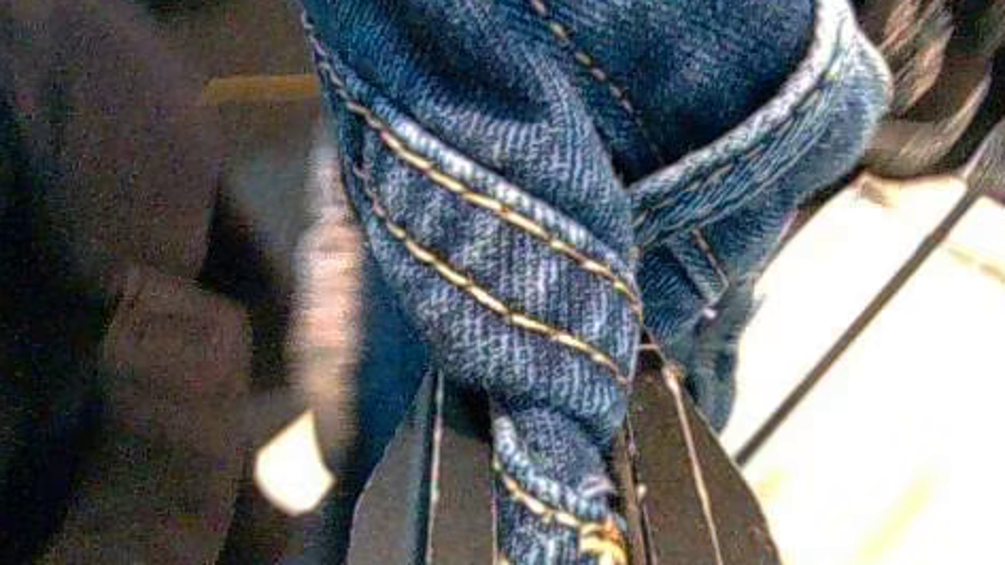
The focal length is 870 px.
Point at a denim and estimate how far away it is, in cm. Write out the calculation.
Pixel: (593, 83)
Endpoints: (354, 207), (870, 49)
Span in the image = √((870 − 354)² + (207 − 49)²) = 540 px
True span ≈ 5.6 cm
Depth = focal length × true span / span in the image = 870 × 5.6 / 540 = 9.0 cm
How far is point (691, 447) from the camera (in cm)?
7.8
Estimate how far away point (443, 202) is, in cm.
7.7
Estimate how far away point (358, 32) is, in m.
0.083
